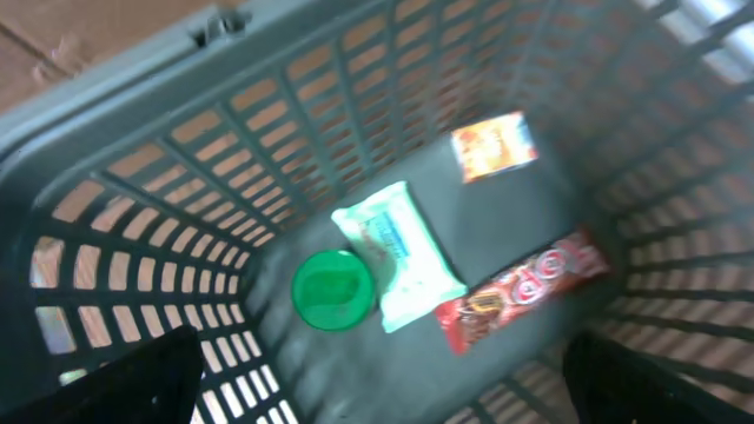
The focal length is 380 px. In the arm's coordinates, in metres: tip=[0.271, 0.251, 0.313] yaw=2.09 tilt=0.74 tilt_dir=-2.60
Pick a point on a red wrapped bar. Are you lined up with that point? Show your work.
Red wrapped bar: at (526, 289)
Going straight down, the gripper lands at: (383, 330)
Offset right in the picture ~ 0.137 m
Offset up in the picture ~ 0.039 m
Picture right, in the arm's axes = (cos(yaw), sin(yaw)) = (cos(2.09), sin(2.09)) = (-0.496, 0.868)
Picture up, in the arm's axes = (-sin(yaw), cos(yaw)) = (-0.868, -0.496)
Move = offset right * picture right + offset up * picture up = 0.137 * (-0.496, 0.868) + 0.039 * (-0.868, -0.496) = (-0.102, 0.100) m
Goal = tip + move = (0.271, 0.251) + (-0.102, 0.100) = (0.169, 0.351) m
Length of the move = sqrt((-0.102)**2 + 0.100**2) = 0.143 m
Lined up (within 0.02 m)? 0.143 >= 0.02, so no
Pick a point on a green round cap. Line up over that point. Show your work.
Green round cap: at (333, 290)
Going straight down, the gripper lands at: (383, 330)
Offset right in the picture ~ -0.039 m
Offset up in the picture ~ 0.032 m
Picture right, in the arm's axes = (cos(yaw), sin(yaw)) = (cos(2.09), sin(2.09)) = (-0.496, 0.868)
Picture up, in the arm's axes = (-sin(yaw), cos(yaw)) = (-0.868, -0.496)
Move = offset right * picture right + offset up * picture up = -0.039 * (-0.496, 0.868) + 0.032 * (-0.868, -0.496) = (-0.008, -0.050) m
Goal = tip + move = (0.271, 0.251) + (-0.008, -0.050) = (0.263, 0.201) m
Length of the move = sqrt((-0.008)**2 + (-0.050)**2) = 0.051 m
Lined up before the move (within 0.02 m)? 0.051 >= 0.02, so no
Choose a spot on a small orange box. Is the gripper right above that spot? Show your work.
Small orange box: at (493, 144)
Going straight down, the gripper lands at: (383, 330)
Offset right in the picture ~ 0.113 m
Offset up in the picture ~ 0.188 m
Picture right, in the arm's axes = (cos(yaw), sin(yaw)) = (cos(2.09), sin(2.09)) = (-0.496, 0.868)
Picture up, in the arm's axes = (-sin(yaw), cos(yaw)) = (-0.868, -0.496)
Move = offset right * picture right + offset up * picture up = 0.113 * (-0.496, 0.868) + 0.188 * (-0.868, -0.496) = (-0.219, 0.005) m
Goal = tip + move = (0.271, 0.251) + (-0.219, 0.005) = (0.052, 0.256) m
Length of the move = sqrt((-0.219)**2 + 0.005**2) = 0.219 m
Lined up (within 0.02 m)? 0.219 >= 0.02, so no
